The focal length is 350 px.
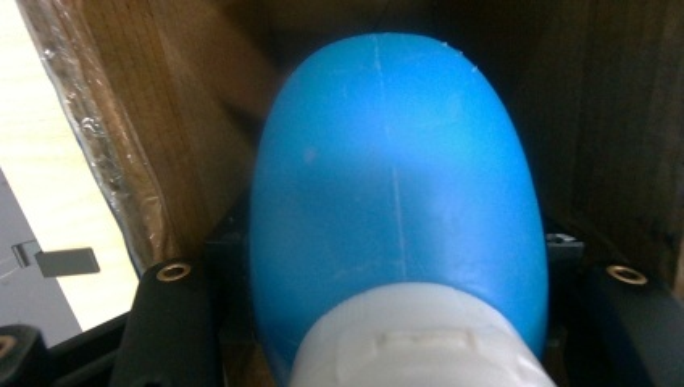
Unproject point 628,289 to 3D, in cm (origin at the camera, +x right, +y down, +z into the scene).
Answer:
(5.4, 1.8, 6.5)

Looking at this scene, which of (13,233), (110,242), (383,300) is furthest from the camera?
(13,233)

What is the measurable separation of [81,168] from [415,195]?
266 millimetres

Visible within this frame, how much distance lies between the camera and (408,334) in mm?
53

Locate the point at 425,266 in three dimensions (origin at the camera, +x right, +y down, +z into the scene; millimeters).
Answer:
(15, 14, 65)

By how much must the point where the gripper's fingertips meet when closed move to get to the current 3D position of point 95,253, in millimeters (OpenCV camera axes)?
(-199, 39, 154)

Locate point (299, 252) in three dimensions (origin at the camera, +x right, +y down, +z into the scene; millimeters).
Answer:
(-9, 12, 70)

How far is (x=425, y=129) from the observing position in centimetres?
7.1

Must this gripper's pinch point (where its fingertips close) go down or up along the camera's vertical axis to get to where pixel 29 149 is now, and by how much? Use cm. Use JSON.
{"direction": "up", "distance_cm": 3.9}

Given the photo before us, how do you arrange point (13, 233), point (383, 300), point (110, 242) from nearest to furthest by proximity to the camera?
point (383, 300)
point (110, 242)
point (13, 233)

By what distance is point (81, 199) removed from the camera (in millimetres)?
252

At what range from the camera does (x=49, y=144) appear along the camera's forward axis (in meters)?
0.239

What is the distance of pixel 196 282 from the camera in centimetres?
7.0

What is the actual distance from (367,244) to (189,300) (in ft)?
0.115

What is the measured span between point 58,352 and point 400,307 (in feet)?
0.208

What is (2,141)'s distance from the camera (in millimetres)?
240

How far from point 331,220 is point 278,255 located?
0.013 m

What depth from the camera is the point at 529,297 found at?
0.070 metres

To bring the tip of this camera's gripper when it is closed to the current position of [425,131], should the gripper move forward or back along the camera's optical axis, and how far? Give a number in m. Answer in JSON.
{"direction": "back", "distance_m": 0.043}

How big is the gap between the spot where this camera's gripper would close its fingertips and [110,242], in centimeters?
24.0

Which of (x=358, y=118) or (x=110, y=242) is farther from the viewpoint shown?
(x=110, y=242)

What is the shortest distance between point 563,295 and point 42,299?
0.380 metres

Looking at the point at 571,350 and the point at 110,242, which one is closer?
the point at 571,350

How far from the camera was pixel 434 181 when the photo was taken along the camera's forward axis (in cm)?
6.8

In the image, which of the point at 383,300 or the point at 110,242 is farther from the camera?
the point at 110,242

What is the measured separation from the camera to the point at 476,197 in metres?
0.069

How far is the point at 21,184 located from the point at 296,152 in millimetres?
284
